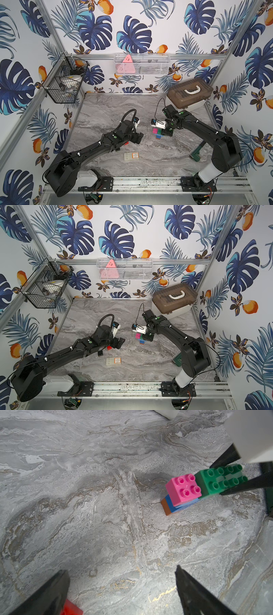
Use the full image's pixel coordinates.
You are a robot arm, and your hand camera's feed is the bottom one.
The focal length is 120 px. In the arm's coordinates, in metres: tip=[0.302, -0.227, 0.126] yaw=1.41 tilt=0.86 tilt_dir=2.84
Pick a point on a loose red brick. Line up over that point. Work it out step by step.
Loose red brick: pixel (71, 612)
Going straight down, the gripper lands at: (112, 568)
Offset right in the picture ≈ -0.053 m
Offset up in the picture ≈ -0.047 m
Picture right, in the arm's axes = (cos(yaw), sin(yaw)) = (cos(1.41), sin(1.41)) = (0.160, 0.987)
Picture up, in the arm's axes = (-sin(yaw), cos(yaw)) = (-0.987, 0.160)
Move = offset right · picture right + offset up · picture up = -0.053 · (0.160, 0.987) + (-0.047) · (-0.987, 0.160) = (0.038, -0.060) m
New position = tip + move = (0.302, -0.227) + (0.038, -0.060) = (0.340, -0.287) m
Length of the move = √(0.038² + (-0.060)²) = 0.071 m
Already lined up (within 0.02 m)? 0.071 ≥ 0.02, so no
